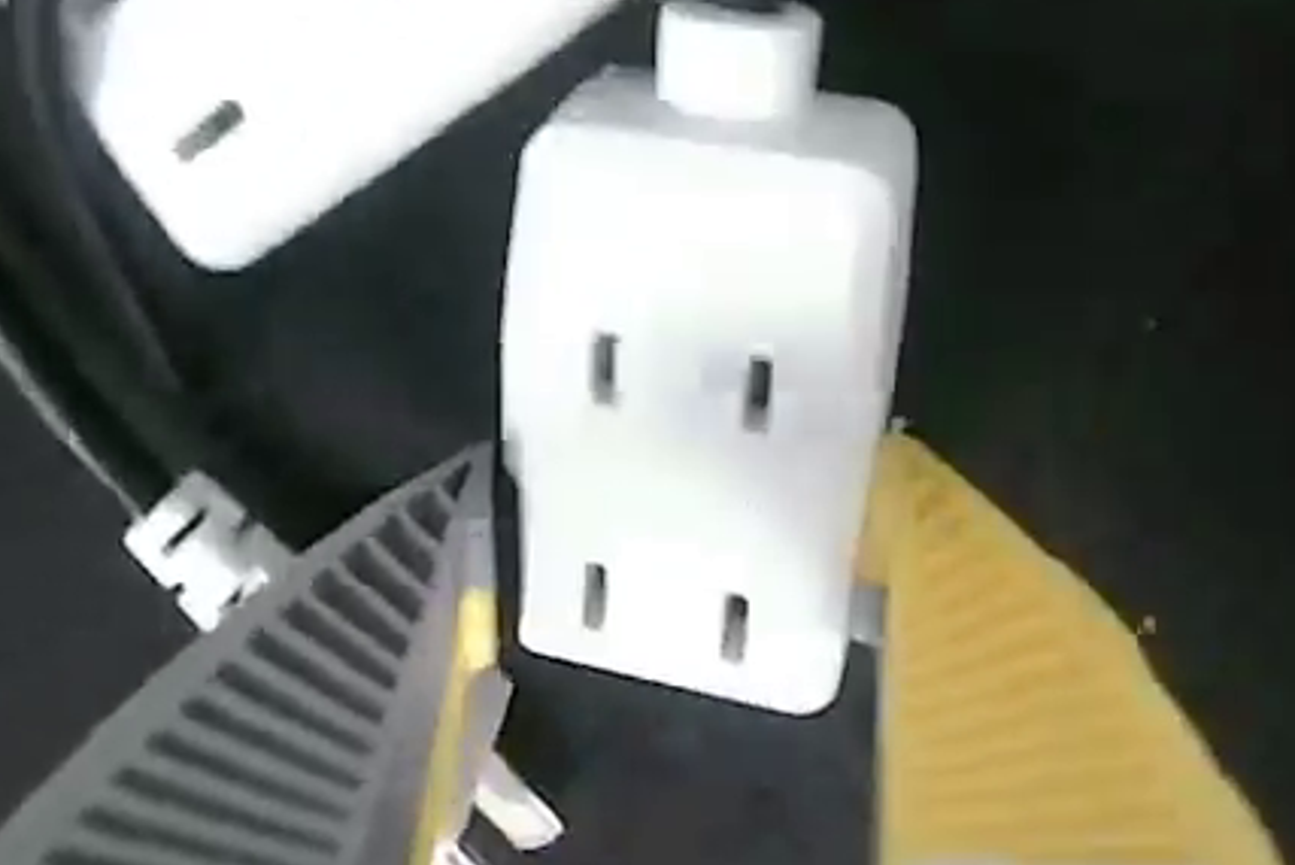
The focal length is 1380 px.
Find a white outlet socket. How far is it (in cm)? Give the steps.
Pixel: (708, 329)
Opposite edges: (656, 683), (739, 14)
Span in the image = √((739 − 656)² + (683 − 14)²) = 674 px
Physical span ≈ 5.6 cm
Depth = focal length × physical span / span in the image = 1380 × 5.6 / 674 = 11.5 cm
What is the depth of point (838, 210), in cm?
10.0
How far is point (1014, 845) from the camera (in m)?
0.08
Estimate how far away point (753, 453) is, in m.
0.11
